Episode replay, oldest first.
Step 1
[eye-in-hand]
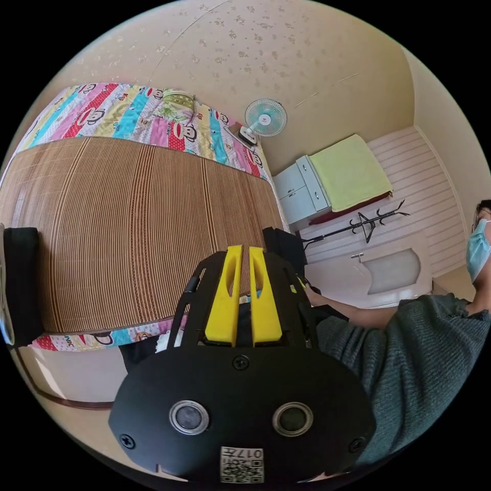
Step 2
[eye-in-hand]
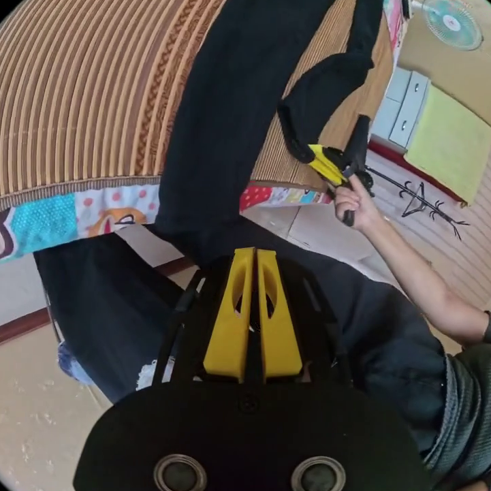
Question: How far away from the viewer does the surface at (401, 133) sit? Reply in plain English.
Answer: Roughly 1.35 meters from the viewpoint.

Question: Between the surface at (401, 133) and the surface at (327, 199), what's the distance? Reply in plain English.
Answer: Roughly 1.41 meters in a straight line.

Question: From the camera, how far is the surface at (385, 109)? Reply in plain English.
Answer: I'd estimate 1.35 meters.

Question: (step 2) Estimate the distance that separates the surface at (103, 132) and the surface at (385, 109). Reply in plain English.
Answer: Roughly 2.36 meters.

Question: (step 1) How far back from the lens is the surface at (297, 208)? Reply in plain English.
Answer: About 2.19 meters from the camera.

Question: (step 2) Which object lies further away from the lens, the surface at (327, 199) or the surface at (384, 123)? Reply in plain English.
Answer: Looks like the surface at (384, 123).

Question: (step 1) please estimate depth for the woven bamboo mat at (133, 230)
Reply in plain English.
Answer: It's roughly 0.47 meters from the lens.

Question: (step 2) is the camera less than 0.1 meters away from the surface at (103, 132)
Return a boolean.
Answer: False

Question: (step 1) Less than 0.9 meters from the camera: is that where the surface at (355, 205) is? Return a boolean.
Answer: False

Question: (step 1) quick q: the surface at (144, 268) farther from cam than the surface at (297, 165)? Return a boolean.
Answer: False

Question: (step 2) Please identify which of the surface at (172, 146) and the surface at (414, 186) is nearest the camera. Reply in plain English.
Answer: Closer: the surface at (172, 146)

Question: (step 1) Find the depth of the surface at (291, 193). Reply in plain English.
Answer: It's about 2.22 meters away.

